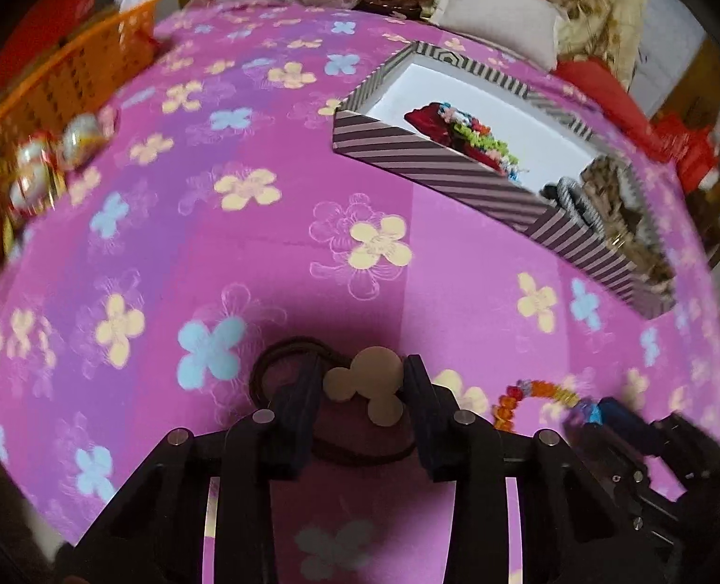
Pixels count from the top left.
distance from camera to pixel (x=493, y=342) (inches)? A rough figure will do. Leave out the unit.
6
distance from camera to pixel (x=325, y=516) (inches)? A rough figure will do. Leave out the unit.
4
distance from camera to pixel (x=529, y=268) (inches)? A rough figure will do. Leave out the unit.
7
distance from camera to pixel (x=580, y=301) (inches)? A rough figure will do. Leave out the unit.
7
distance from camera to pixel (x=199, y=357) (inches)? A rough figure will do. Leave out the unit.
5
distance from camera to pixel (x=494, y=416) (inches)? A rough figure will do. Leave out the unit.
5
